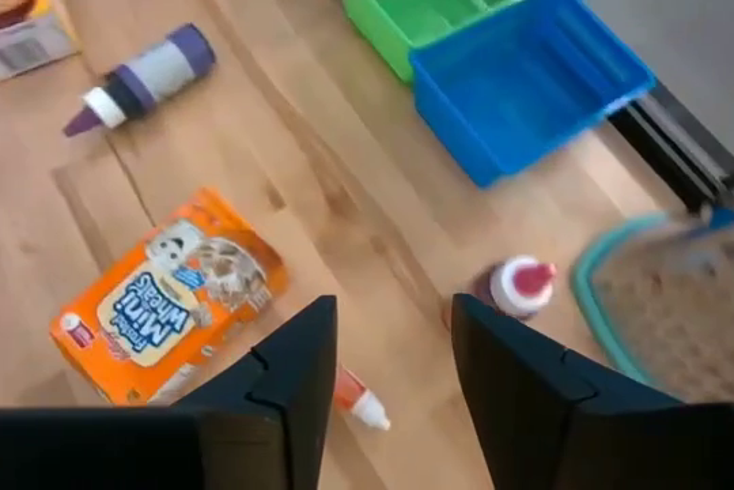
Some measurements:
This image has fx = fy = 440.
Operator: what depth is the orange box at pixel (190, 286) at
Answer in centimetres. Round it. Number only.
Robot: 26
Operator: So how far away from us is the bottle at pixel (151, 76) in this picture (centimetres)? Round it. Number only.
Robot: 31
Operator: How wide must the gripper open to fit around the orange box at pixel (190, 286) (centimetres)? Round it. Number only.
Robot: 8
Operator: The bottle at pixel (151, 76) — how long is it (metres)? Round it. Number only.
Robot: 0.12
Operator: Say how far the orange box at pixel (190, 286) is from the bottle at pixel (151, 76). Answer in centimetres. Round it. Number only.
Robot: 16
